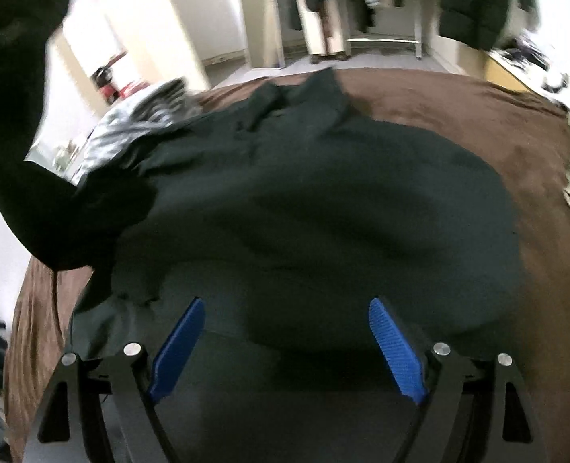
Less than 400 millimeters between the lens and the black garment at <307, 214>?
yes

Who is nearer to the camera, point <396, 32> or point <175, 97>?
point <175, 97>

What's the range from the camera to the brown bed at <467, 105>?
331 millimeters

